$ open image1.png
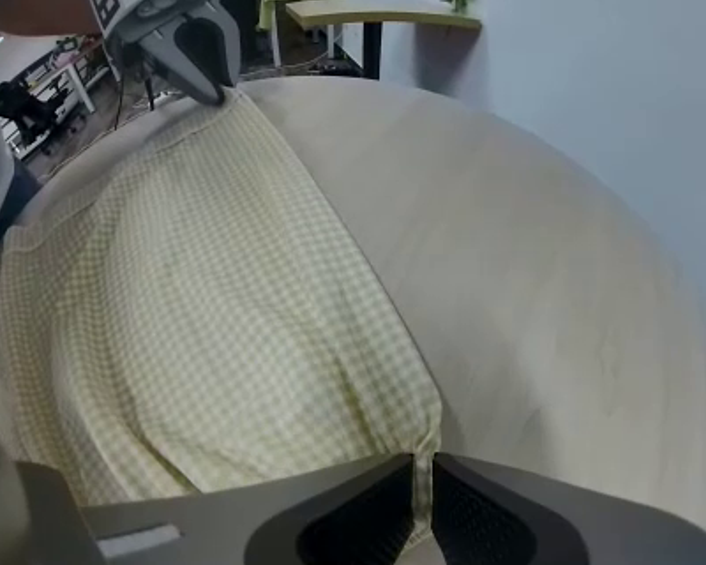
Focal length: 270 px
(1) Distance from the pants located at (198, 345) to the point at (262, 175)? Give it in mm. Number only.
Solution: 127
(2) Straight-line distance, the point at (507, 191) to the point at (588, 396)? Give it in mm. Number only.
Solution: 161
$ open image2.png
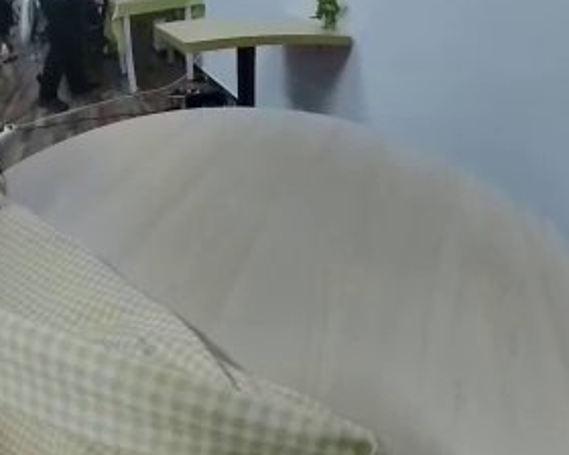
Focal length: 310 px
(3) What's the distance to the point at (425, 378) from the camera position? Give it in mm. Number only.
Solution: 166
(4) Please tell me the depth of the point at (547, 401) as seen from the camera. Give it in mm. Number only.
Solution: 142
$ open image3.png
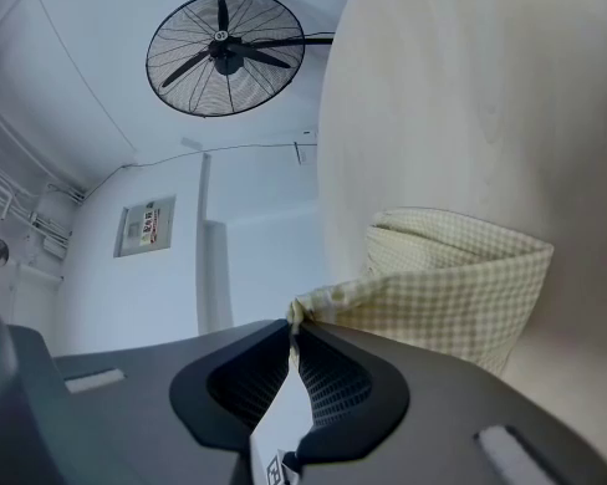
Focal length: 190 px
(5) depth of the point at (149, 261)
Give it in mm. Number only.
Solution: 1040
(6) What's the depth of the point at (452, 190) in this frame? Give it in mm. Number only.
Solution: 132
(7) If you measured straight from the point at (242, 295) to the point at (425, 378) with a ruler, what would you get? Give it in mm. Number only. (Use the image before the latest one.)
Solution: 140
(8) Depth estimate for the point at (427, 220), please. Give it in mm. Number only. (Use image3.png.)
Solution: 166
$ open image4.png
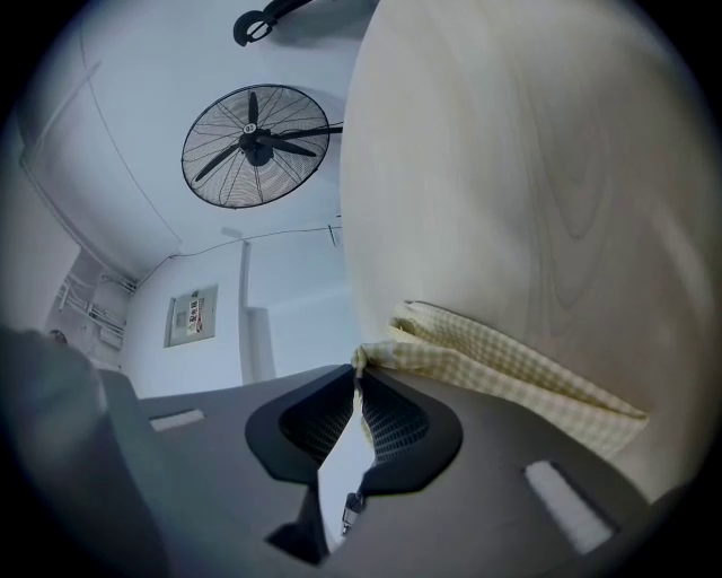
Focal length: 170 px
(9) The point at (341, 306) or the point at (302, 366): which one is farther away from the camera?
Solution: point at (341, 306)
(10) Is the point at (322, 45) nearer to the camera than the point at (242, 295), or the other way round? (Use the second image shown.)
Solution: point at (242, 295)
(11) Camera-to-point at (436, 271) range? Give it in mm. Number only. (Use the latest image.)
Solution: 127
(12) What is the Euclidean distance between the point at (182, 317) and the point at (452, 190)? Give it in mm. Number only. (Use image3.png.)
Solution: 1241
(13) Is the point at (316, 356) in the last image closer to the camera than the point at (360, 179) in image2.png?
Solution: no
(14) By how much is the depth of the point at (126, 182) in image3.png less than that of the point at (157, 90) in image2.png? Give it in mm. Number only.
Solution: 1602
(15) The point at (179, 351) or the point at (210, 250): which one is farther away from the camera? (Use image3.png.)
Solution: point at (210, 250)
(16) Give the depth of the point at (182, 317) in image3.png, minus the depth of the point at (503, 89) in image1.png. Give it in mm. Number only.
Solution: 202
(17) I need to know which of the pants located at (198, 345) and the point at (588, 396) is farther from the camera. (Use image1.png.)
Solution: pants located at (198, 345)
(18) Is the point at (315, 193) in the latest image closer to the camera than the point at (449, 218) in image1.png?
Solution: no
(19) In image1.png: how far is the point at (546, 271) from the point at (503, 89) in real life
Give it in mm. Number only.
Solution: 954
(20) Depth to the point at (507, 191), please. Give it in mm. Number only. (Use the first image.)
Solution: 185
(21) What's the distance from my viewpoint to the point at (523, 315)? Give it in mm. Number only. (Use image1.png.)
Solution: 131
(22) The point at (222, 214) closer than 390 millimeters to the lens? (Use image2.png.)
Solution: yes
